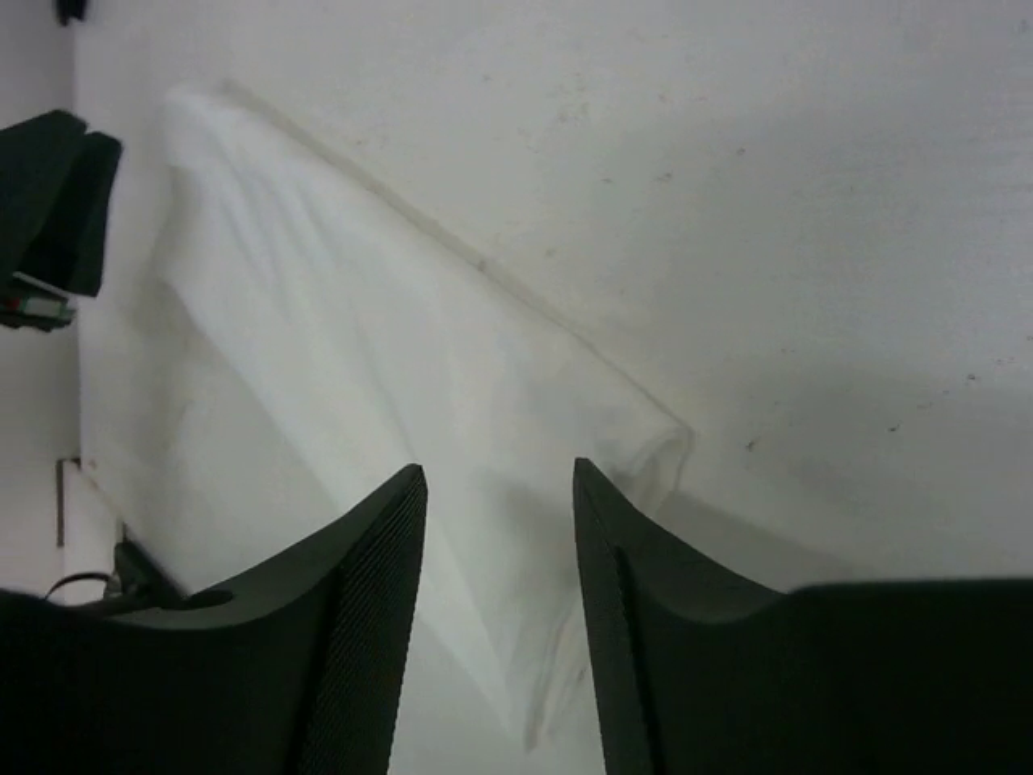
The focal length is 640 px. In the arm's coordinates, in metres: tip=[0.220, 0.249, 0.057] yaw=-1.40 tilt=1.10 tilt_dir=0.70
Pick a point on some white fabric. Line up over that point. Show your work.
White fabric: at (378, 347)
Where the gripper would land: (602, 461)
Offset right in the picture ≈ -0.104 m
Offset up in the picture ≈ 0.038 m
Picture right, in the arm's axes = (cos(yaw), sin(yaw)) = (cos(-1.40), sin(-1.40)) = (0.170, -0.985)
Picture up, in the arm's axes = (-sin(yaw), cos(yaw)) = (0.985, 0.170)
Move = offset right × picture right + offset up × picture up = -0.104 × (0.170, -0.985) + 0.038 × (0.985, 0.170) = (0.020, 0.109) m
Goal = tip + move = (0.220, 0.249) + (0.020, 0.109) = (0.240, 0.358) m
Distance to move = √(0.020² + 0.109²) = 0.111 m
Lined up to begin with (within 0.02 m)? 0.111 ≥ 0.02, so no
